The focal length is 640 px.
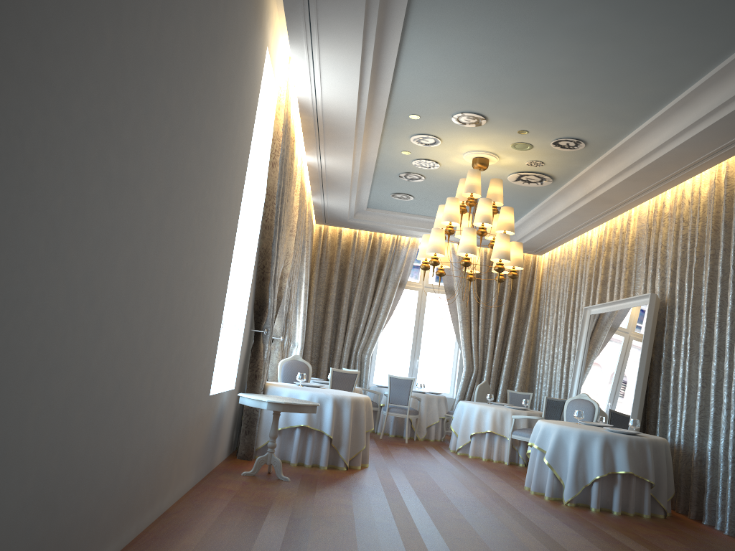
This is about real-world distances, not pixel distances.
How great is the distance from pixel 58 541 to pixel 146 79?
2072mm

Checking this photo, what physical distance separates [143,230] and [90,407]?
35.9 inches

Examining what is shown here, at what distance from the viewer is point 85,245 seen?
2.54m

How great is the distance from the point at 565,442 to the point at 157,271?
533 centimetres

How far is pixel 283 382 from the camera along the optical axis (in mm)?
8908

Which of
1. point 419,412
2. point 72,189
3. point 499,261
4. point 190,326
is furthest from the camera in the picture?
point 419,412

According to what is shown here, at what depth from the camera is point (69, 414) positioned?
2614 mm

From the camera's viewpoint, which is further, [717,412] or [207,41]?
[717,412]

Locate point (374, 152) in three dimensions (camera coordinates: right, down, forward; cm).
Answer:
(10, -179, 927)

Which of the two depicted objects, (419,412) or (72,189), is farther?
(419,412)

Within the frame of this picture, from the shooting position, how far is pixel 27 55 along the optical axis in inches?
76.2

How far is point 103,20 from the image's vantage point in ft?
7.96

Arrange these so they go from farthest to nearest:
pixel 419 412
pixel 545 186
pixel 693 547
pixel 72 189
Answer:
pixel 419 412, pixel 545 186, pixel 693 547, pixel 72 189

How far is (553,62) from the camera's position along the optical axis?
20.2ft

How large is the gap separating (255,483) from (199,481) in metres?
0.54

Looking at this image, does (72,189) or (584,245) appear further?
(584,245)

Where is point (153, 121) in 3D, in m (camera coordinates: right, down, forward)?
(-1.06, -0.76, 3.14)

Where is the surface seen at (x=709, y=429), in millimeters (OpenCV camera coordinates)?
(3783, 1703, 7041)

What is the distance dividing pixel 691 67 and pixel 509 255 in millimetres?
3073

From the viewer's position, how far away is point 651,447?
696 centimetres

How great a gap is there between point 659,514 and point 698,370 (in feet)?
5.52

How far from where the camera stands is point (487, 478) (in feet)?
26.4

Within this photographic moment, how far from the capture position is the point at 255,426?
23.5 feet
